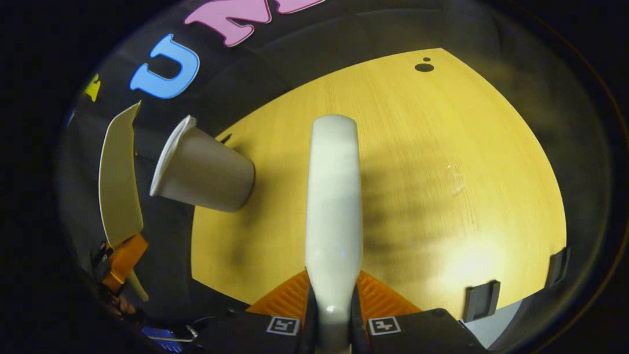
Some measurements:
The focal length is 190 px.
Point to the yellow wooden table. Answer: (450, 169)
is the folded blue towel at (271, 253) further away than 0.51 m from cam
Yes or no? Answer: not found
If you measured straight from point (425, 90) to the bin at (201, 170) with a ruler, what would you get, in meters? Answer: about 0.563 m
